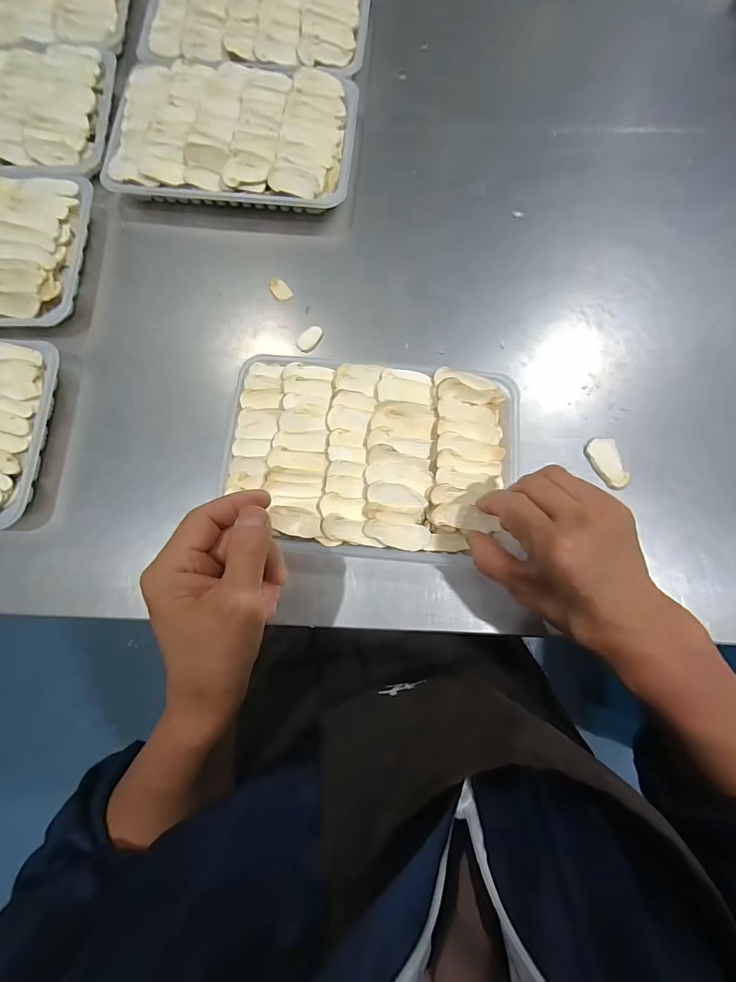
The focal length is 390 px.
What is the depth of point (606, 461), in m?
0.32
